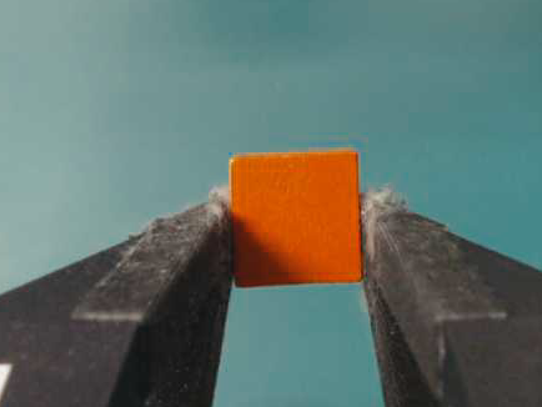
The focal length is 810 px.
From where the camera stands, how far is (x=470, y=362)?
0.082m

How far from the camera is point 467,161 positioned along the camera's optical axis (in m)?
0.289

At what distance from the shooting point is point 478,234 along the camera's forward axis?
0.283m

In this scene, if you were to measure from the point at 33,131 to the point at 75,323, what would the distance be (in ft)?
0.724

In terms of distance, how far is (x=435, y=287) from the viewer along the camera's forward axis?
99mm

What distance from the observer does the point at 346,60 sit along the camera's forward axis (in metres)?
0.300

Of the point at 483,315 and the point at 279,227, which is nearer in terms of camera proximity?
the point at 483,315

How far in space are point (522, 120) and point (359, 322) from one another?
96mm

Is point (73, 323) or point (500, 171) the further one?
point (500, 171)

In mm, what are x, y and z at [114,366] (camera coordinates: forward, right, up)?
(83, -16, -16)

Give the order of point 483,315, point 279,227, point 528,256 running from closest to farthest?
point 483,315, point 279,227, point 528,256

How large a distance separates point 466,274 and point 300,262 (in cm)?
5.3

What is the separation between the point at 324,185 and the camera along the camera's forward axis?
15.2 centimetres

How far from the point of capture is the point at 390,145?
11.48 inches

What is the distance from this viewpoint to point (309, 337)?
0.902ft

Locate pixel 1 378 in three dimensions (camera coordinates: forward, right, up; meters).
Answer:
(0.082, -0.027, -0.017)

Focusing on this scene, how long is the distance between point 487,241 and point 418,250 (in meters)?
0.176

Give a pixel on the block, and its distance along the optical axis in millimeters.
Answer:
(296, 219), 153 millimeters
